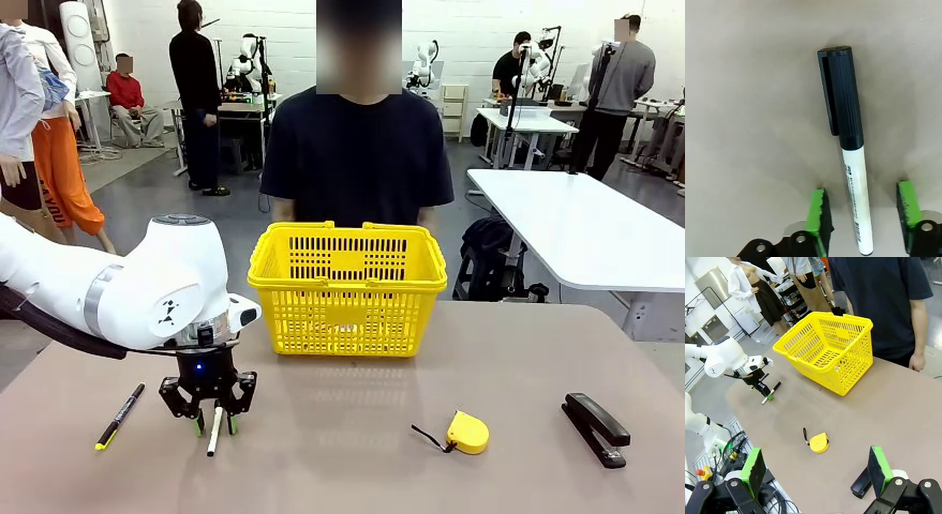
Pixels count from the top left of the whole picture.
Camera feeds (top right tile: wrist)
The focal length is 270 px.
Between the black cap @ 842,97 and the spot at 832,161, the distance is 4 centimeters.
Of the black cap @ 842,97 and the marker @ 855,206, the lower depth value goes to the black cap.
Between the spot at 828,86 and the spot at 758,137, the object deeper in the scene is the spot at 758,137.
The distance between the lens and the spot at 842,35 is 12 centimeters.
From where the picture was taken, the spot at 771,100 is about 14 centimeters away.
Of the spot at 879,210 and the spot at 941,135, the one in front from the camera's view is the spot at 941,135.
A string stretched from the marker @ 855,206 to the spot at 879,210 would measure 2 centimeters.
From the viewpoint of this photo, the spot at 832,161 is 15 centimeters away.
